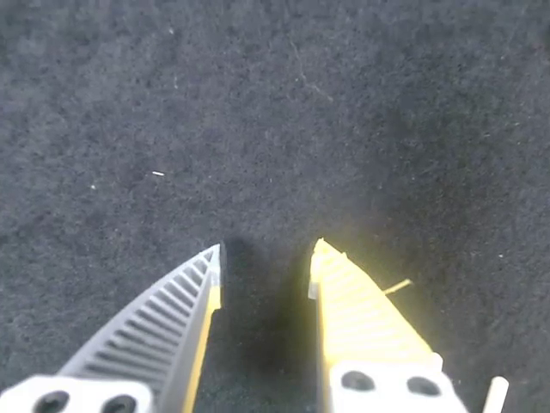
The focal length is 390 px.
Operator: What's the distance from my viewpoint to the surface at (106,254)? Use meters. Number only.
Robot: 0.120
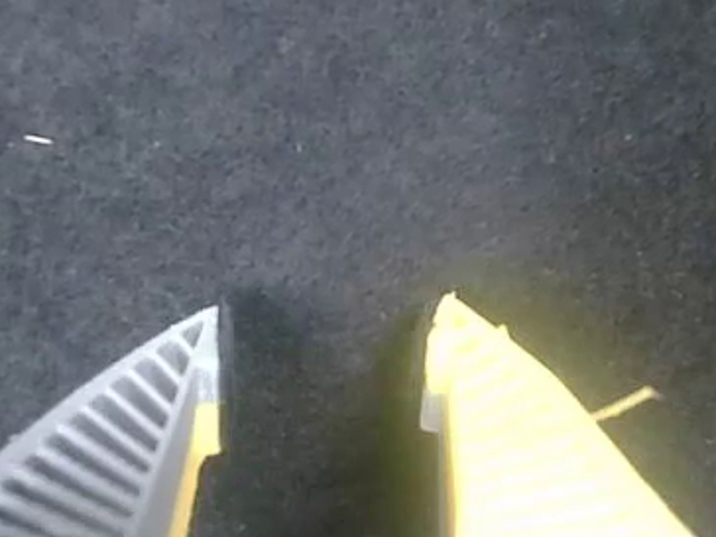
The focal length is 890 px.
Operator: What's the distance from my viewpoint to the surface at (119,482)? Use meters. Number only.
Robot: 0.089
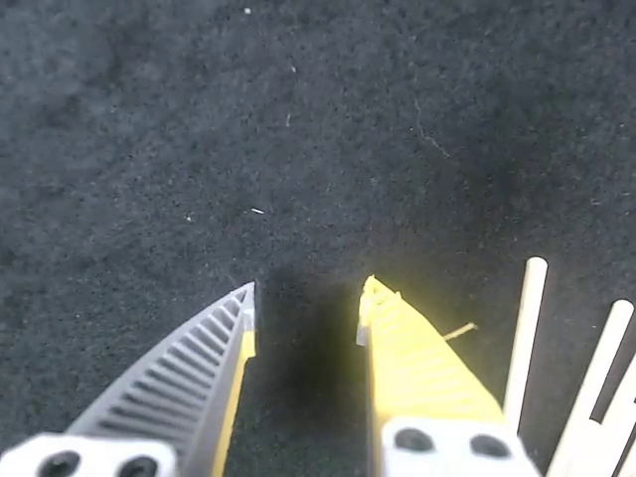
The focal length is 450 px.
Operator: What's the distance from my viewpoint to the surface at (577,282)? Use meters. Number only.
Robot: 0.147
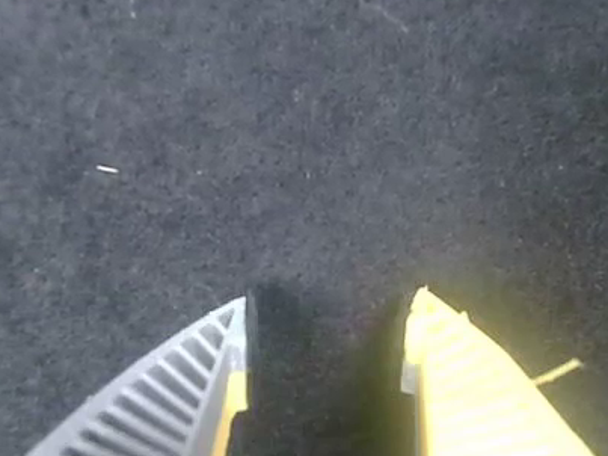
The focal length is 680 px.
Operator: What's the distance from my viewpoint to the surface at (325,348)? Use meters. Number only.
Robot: 0.128
